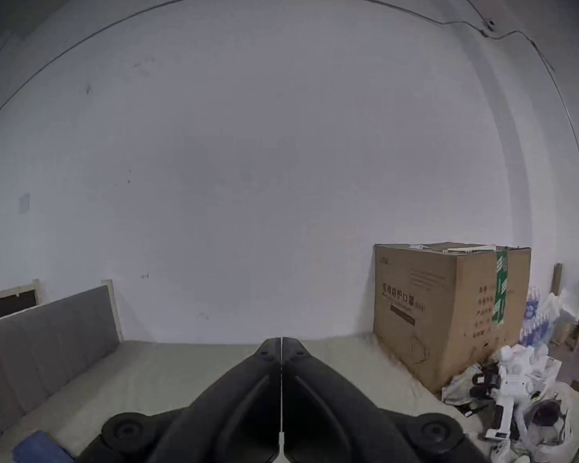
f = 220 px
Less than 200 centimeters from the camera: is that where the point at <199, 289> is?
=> Yes.
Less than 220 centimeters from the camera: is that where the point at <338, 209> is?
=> Yes.
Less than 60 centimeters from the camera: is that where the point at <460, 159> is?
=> No.
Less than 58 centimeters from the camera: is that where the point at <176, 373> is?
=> No.
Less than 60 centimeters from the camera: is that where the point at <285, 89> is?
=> No.
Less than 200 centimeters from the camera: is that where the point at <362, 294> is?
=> Yes.
